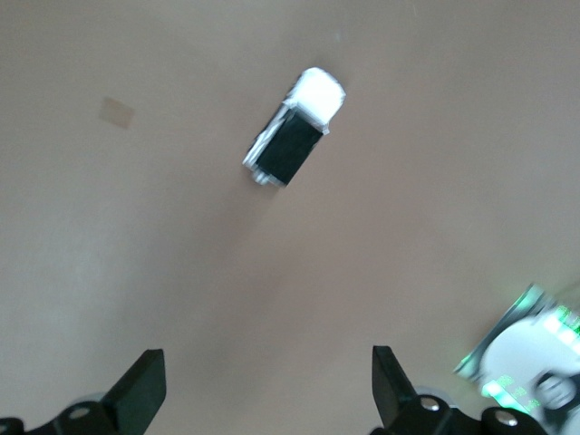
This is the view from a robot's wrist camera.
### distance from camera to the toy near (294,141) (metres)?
Approx. 0.371 metres.

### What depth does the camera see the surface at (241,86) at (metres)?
Approx. 0.374 metres.

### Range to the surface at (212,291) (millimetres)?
Approx. 452 millimetres.

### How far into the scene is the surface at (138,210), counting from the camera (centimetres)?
Approx. 39.6 centimetres.

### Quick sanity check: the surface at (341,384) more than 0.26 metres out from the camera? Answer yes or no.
Yes.

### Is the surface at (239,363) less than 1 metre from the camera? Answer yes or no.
Yes.

